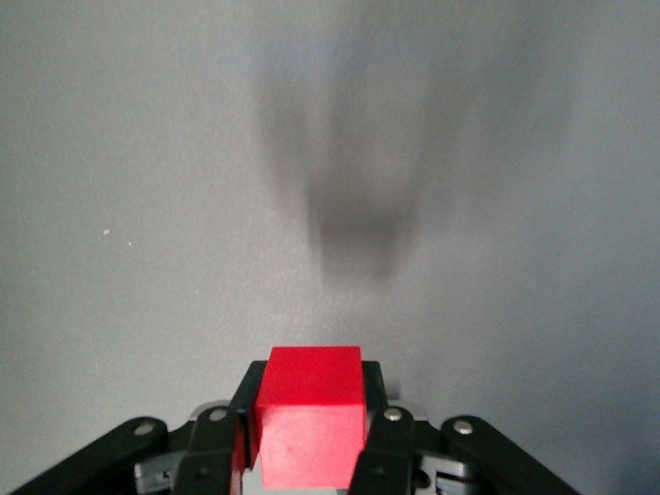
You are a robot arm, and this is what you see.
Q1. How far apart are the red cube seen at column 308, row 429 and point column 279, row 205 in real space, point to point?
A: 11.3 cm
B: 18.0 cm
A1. A: 11.3 cm

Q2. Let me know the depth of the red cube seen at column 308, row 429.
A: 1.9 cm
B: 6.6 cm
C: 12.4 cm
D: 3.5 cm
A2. C: 12.4 cm

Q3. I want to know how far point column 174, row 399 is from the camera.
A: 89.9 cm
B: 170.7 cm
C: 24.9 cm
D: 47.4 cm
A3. C: 24.9 cm

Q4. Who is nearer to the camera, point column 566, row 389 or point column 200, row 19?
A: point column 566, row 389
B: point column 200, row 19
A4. B: point column 200, row 19

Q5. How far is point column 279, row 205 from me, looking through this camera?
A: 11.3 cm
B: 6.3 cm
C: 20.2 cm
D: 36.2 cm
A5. C: 20.2 cm

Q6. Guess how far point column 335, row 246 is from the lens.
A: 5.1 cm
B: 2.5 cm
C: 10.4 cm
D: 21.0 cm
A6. D: 21.0 cm

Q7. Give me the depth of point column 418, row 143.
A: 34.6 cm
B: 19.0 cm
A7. B: 19.0 cm

